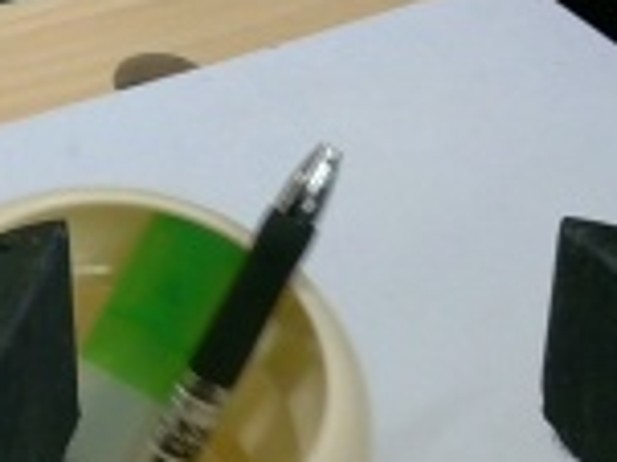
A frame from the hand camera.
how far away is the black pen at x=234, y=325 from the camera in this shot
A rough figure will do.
approximately 7 inches

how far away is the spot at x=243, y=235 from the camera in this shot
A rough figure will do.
approximately 8 inches

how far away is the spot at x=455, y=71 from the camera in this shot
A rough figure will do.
approximately 18 inches

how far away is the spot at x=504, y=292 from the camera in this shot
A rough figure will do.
approximately 14 inches

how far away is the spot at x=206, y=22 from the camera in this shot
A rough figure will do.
approximately 18 inches

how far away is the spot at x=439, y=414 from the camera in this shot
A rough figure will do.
approximately 12 inches

